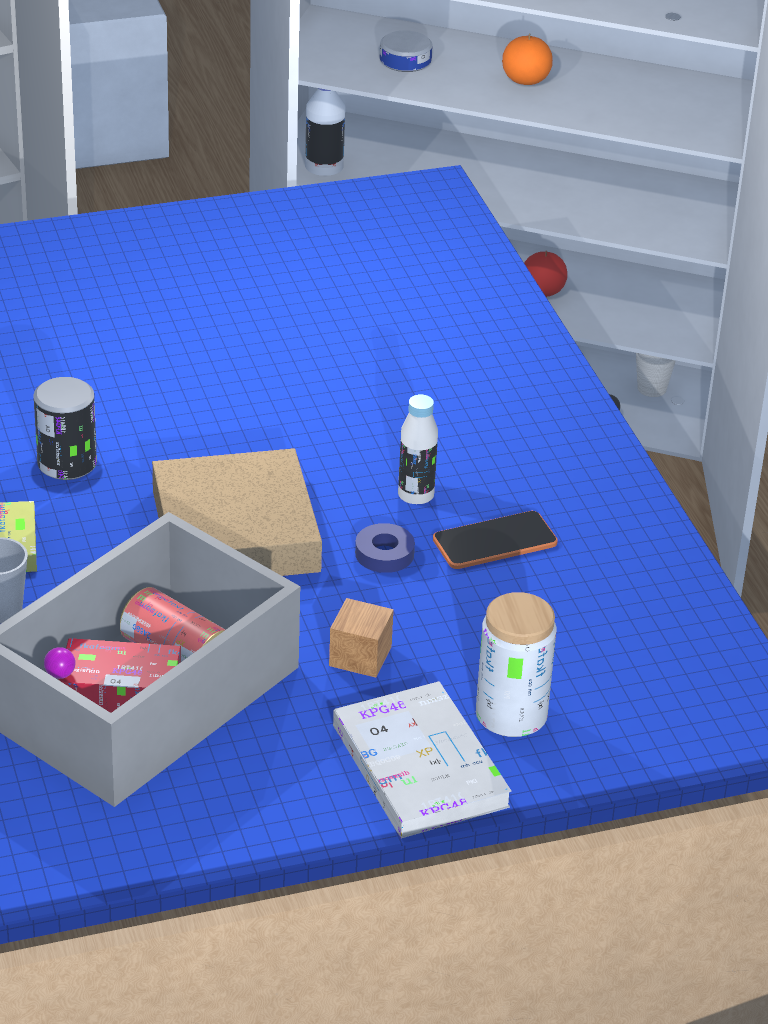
Determine the length of the jar at (516, 664). Round it.
It measures roughly 16 cm.
how far is it the block at (361, 637) to the phone at (494, 539)
Round it.
Approximately 29 cm.
what's the real distance the jar at (516, 664) to the box at (245, 505)
Round it.
47 cm
Quick check: the jar at (516, 664) wider than 10 cm? (Y/N)
N
Camera distance of the jar at (516, 664)? Round it.
Estimated at 275 cm.
